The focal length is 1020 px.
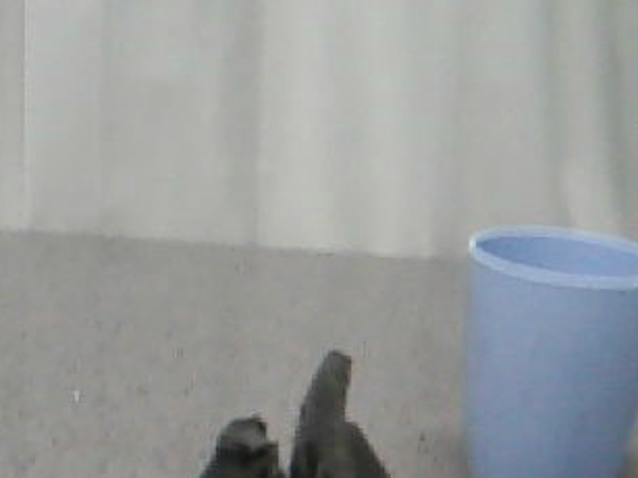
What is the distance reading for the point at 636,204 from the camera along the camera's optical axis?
2.636 ft

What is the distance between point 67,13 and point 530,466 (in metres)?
0.517

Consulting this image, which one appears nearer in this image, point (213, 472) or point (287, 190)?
point (213, 472)

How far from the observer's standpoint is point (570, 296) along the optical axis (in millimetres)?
372

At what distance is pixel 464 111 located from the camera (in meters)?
0.786

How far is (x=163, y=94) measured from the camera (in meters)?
0.776

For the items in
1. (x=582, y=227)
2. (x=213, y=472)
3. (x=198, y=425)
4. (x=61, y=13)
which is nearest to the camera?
(x=213, y=472)

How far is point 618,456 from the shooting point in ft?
1.327

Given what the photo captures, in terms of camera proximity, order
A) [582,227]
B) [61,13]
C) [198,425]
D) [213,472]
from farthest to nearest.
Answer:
[582,227], [61,13], [198,425], [213,472]

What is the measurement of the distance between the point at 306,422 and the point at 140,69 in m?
0.676

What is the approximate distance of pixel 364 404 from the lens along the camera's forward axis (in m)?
0.521

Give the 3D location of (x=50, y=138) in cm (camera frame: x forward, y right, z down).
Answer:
(78.2, -20.6, -7.7)

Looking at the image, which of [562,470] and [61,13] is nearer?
[562,470]

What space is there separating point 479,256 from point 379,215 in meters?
0.410

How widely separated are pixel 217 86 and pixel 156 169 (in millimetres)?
80

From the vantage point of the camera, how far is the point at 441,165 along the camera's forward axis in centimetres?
79.8

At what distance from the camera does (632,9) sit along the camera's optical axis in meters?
0.760

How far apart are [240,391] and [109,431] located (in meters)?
0.080

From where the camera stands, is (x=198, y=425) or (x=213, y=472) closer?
(x=213, y=472)

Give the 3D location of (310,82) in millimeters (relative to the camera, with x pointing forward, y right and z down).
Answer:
(778, -6, -119)

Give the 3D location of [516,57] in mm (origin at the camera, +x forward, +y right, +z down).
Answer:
(774, 148, -137)

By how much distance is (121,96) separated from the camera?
77.5cm

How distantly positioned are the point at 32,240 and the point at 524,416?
19.78 inches
